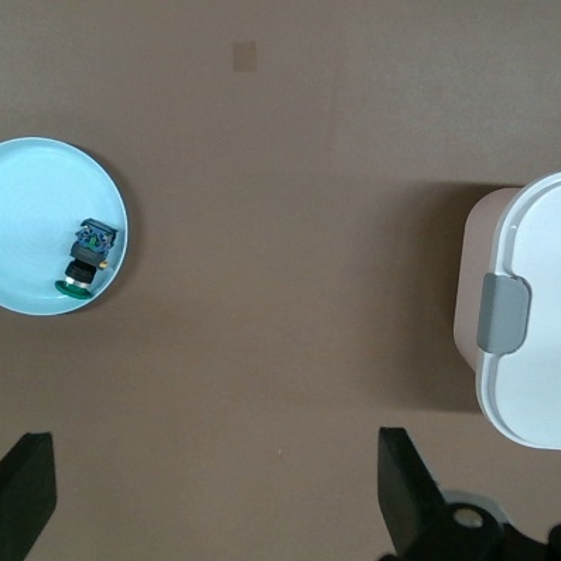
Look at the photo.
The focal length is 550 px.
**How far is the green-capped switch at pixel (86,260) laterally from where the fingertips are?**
left by 159 millimeters

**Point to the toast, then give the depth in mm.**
I can't spot any toast.

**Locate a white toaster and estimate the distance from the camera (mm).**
This photo doesn't show any white toaster.

